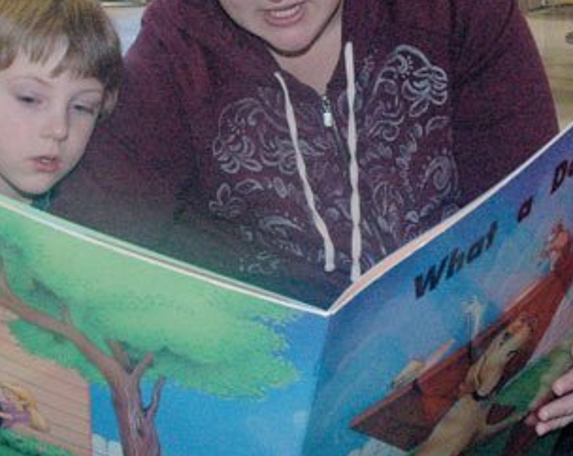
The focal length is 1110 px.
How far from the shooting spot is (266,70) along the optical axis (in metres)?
1.07

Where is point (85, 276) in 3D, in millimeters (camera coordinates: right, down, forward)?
(-115, 28, 637)

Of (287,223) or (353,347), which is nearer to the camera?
(353,347)

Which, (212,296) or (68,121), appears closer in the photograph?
(212,296)

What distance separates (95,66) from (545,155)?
49 centimetres

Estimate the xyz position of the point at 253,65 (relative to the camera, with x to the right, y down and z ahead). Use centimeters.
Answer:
(-3, -16, 107)

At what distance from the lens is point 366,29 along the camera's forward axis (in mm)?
1073

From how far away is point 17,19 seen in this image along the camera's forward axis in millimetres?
1009

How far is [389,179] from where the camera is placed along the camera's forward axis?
1.09m

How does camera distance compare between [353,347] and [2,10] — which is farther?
[2,10]

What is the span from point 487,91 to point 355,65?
131mm

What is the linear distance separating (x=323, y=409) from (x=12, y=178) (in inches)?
19.1

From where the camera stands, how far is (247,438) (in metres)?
0.65

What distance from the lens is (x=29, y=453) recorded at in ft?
2.41

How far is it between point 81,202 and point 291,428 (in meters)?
0.43

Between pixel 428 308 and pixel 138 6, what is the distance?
5.99m

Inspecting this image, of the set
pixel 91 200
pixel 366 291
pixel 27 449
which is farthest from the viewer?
pixel 91 200

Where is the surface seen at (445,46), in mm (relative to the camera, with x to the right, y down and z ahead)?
(155, -177, 1079)

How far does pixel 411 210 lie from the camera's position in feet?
3.59

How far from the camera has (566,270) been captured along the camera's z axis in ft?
2.67

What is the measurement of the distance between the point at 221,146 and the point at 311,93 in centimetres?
10

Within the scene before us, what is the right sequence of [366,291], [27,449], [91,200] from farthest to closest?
[91,200]
[27,449]
[366,291]

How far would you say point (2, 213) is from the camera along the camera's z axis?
644 millimetres
